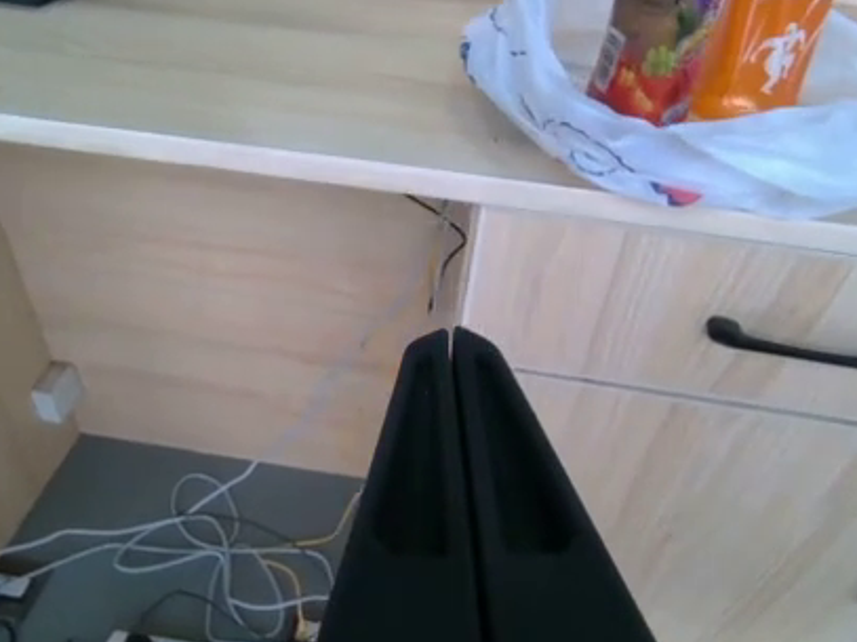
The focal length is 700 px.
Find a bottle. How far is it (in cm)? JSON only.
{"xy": [647, 64], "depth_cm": 40.2}
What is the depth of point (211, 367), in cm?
121.7
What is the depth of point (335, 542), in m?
1.269
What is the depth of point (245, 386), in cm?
123.9
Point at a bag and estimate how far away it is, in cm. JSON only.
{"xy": [826, 156], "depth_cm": 33.8}
